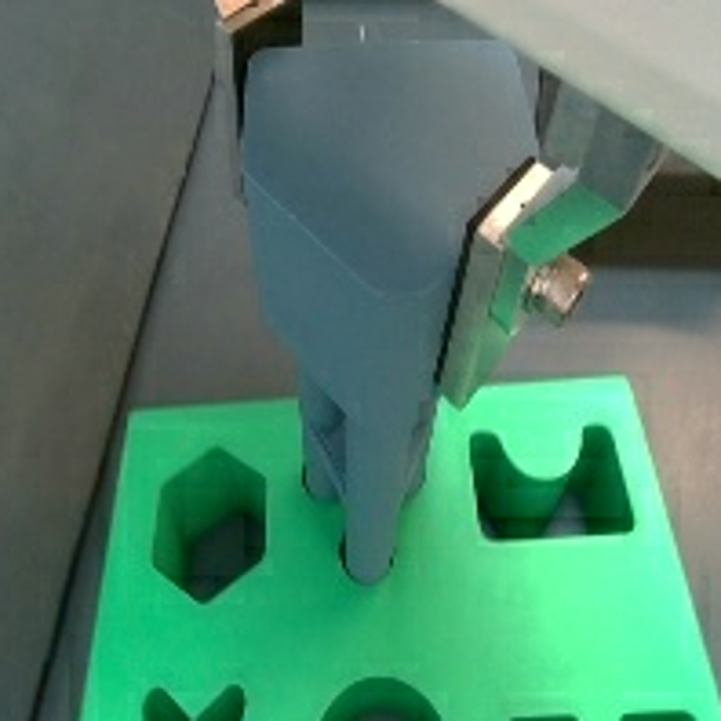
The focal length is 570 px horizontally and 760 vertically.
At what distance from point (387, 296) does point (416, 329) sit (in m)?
0.011

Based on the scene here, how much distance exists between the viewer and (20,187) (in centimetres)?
29.7

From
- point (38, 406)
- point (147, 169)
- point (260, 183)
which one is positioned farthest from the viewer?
point (147, 169)

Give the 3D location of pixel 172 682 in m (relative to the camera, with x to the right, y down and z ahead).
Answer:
(-0.072, 0.093, 0.211)

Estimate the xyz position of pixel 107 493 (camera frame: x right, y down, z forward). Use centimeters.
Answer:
(-13.9, 5.5, 30.2)

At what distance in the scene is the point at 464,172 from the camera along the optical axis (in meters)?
0.126

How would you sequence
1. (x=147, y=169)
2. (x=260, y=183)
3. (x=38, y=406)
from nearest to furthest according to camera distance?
(x=260, y=183) < (x=38, y=406) < (x=147, y=169)

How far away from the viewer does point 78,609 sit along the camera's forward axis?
0.273 meters

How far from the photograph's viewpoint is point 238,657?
215 millimetres

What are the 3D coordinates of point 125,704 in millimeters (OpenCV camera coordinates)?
(-89, 98, 208)

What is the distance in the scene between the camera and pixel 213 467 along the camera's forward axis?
263mm

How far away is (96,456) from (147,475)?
76mm

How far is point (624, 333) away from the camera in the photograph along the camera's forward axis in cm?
33.8

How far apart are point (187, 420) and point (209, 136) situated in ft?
0.763

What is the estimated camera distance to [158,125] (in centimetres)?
40.4

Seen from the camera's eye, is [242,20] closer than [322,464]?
Yes

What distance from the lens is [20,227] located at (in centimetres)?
29.3

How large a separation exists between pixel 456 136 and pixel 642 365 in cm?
24.4

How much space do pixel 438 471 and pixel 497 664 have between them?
0.063 meters

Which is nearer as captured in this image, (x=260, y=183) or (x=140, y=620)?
(x=260, y=183)

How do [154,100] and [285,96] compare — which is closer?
[285,96]

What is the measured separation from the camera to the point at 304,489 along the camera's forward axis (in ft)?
0.807

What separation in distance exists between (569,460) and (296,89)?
0.565 ft
